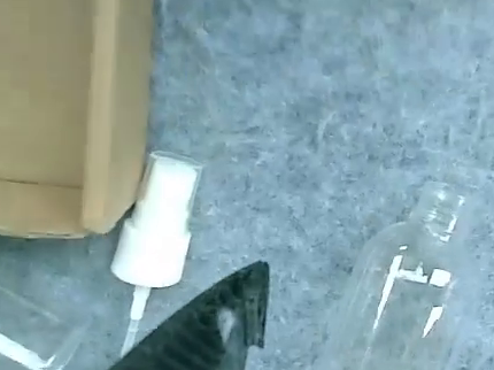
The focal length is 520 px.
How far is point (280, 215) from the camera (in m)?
0.182
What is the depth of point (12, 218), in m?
0.143
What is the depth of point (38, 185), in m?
0.173
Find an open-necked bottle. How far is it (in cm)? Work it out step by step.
Pixel: (396, 330)
Edge pixels: (332, 308), (451, 350)
Apparent size = sqrt((451 - 332)^2 + (350 - 308)^2) = 126 px
Actual size: about 4.8 cm
Depth = focal length * actual size / apparent size = 520 * 4.8 / 126 = 19.8 cm
